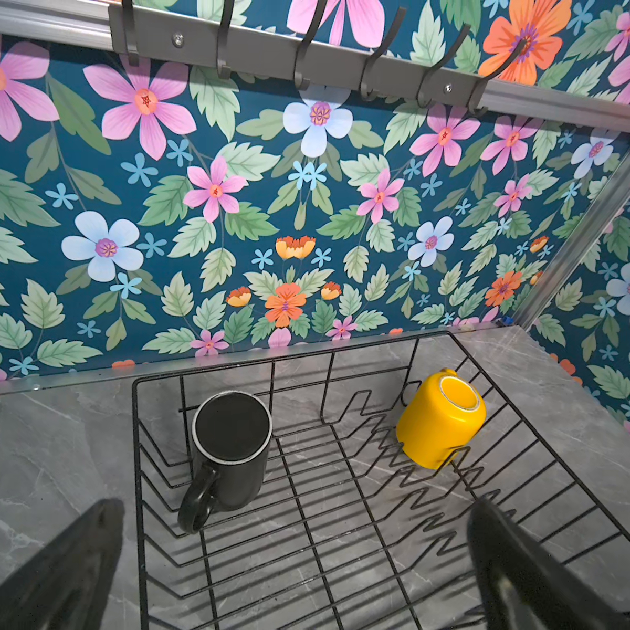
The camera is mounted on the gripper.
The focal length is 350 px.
**Question:** If the yellow mug at pixel [443, 416] were pushed directly toward the centre of the photo, which way would it move in the image, right or left?
**Answer:** left

**Question:** If the yellow mug at pixel [443, 416] were slid straight toward the black mug at pixel [230, 427], would it move left or right across the image?
**Answer:** left

